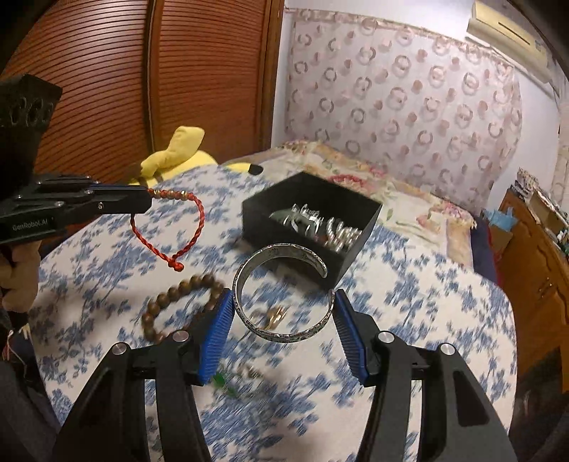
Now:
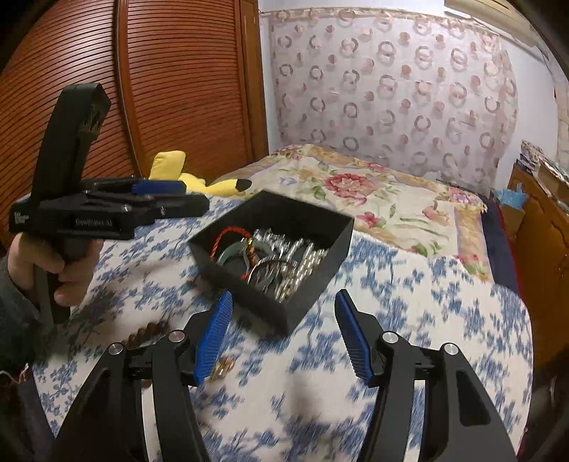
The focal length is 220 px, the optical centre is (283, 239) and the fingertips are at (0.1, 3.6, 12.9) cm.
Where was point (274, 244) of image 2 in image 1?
[310, 218]
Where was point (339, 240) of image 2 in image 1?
[372, 220]
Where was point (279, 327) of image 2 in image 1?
[325, 283]
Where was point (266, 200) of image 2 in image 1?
[305, 179]
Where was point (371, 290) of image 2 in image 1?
[390, 265]
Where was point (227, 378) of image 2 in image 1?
[279, 327]
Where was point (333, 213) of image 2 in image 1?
[366, 197]
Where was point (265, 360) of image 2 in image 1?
[312, 311]
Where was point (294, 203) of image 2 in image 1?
[330, 185]
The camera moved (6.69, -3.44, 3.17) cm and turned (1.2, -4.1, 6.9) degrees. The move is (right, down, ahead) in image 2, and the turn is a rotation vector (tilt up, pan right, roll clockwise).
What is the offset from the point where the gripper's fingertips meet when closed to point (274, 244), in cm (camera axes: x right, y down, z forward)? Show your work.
Match in image 1: (310, 218)
Lens distortion: small
Without the rotation = (310, 218) rotated by (-1.2, 4.1, -6.9) degrees = (324, 218)
Disparity in x = 324 − 274 = 50 px
Pixels from centre = 324 − 283 = 41 px
Depth = (focal length × move right − pixels from centre × move ahead) / disparity = (220 × 6.69 − 41 × 3.17) / 50 = (1471.8 − 129.97) / 50 = 1341.83 / 50 = 26.8 cm
Right of the camera = (x − centre x) × depth / focal length = (274 − 283) × 26.8 / 220 = -1.1 cm
Down from the camera = (y − centre y) × depth / focal length = (244 − 239) × 26.8 / 220 = 0.6 cm
Offset = (right, down, depth) − fingertips = (-1.1, 0.6, 26.8) − (0.1, 3.6, 12.9) = (-1.2, -3.0, 13.9) cm
Between the fingers? no
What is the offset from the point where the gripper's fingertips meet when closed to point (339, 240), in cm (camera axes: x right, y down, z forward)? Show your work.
Match in image 1: (372, 220)
Lens distortion: too large to triangulate
Estimated depth ≈ 20.3 cm
Right of the camera ≈ 5.3 cm
Down from the camera ≈ 0.0 cm
Offset = (right, down, depth) − fingertips = (5.3, 0.0, 20.3) − (0.1, 3.6, 12.9) = (5.2, -3.6, 7.4) cm
Between the fingers? no
